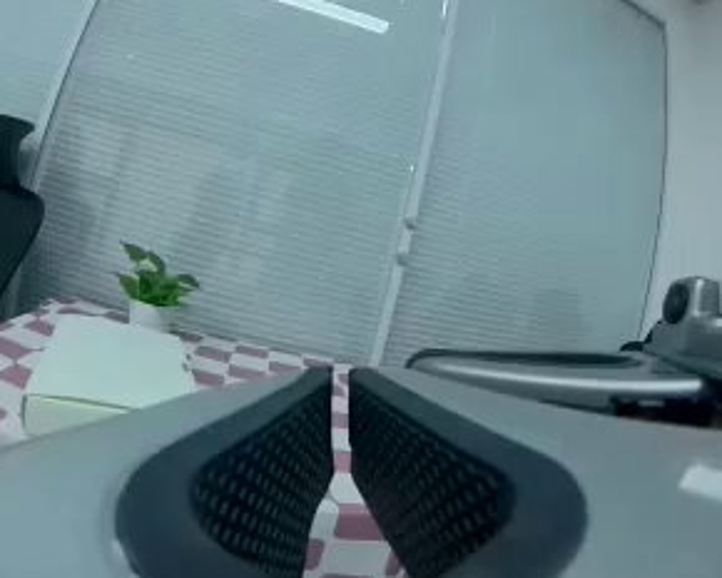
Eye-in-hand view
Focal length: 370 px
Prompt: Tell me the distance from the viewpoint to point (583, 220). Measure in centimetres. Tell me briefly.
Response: Looks like 124.4 centimeters.

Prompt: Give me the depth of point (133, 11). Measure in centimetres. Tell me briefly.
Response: That's 79.4 centimeters.

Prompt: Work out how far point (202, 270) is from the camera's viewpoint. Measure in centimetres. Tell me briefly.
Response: It's 99.3 centimeters away.

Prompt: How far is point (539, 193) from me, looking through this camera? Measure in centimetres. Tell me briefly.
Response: 118.0 centimeters from the camera.

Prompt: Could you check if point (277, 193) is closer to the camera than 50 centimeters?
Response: no

